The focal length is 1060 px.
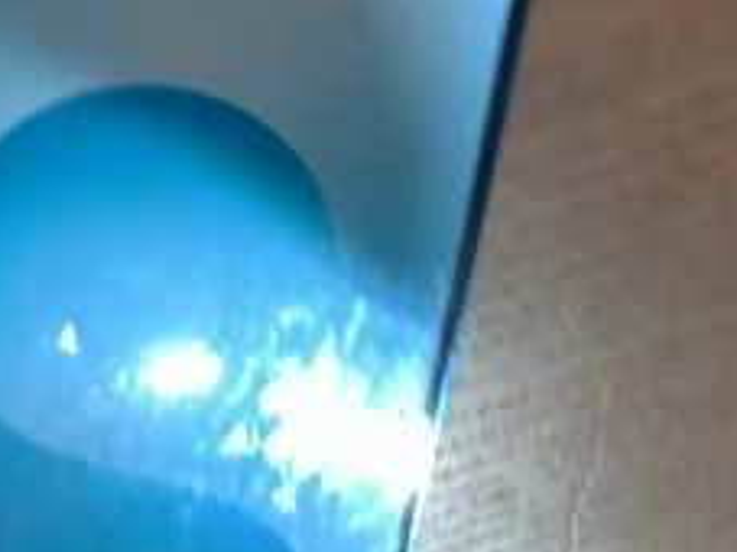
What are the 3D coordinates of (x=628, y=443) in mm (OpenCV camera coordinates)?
(35, 24, 154)

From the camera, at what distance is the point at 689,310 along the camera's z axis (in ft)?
0.483

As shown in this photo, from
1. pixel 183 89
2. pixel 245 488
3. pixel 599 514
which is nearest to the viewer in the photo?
pixel 183 89

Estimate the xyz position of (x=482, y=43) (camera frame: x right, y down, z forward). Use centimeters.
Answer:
(1.1, -2.4, 11.3)

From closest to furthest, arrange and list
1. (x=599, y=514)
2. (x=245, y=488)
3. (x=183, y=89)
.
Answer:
(x=183, y=89)
(x=245, y=488)
(x=599, y=514)

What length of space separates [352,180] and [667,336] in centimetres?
5.6

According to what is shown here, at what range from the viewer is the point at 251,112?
0.356 feet

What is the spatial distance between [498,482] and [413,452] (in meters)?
0.023

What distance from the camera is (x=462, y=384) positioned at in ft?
0.464

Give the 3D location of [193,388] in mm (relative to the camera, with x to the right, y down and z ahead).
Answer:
(-20, 13, 119)

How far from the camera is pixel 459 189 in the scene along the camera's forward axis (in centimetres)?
11.9

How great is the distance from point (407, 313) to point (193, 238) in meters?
0.027

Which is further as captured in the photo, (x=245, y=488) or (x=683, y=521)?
(x=683, y=521)

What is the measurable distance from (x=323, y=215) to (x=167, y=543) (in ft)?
0.148

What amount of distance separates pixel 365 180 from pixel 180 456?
0.039 metres

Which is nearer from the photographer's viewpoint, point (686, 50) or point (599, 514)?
point (686, 50)

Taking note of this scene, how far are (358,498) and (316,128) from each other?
48 mm

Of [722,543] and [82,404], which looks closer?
[82,404]

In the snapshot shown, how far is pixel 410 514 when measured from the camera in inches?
5.34

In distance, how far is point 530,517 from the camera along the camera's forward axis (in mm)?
154

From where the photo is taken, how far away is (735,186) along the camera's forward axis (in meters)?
0.141

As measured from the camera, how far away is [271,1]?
0.105 m

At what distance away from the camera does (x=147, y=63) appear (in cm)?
10.3
